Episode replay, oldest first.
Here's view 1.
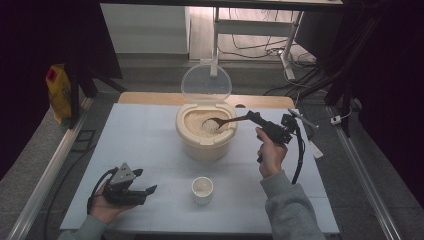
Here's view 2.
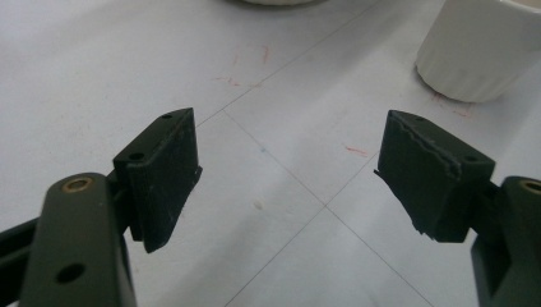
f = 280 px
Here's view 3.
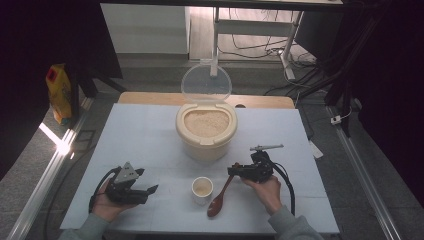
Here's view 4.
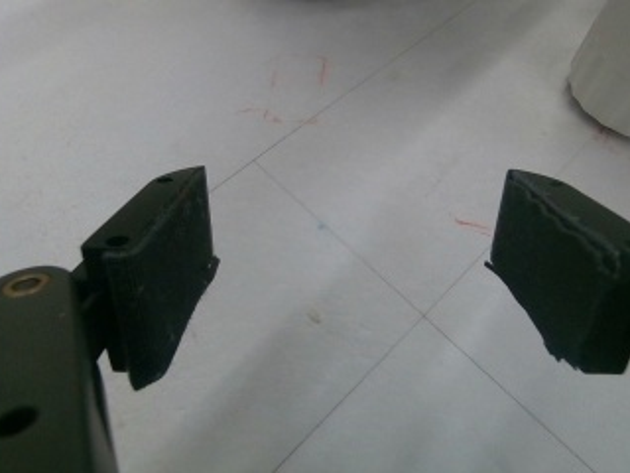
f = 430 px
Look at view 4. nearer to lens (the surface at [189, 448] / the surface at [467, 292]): The surface at [189, 448]
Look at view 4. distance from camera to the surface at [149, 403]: 135 mm
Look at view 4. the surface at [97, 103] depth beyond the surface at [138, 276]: 123 mm
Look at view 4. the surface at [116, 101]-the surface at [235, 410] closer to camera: The surface at [235, 410]
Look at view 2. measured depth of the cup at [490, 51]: 152 mm
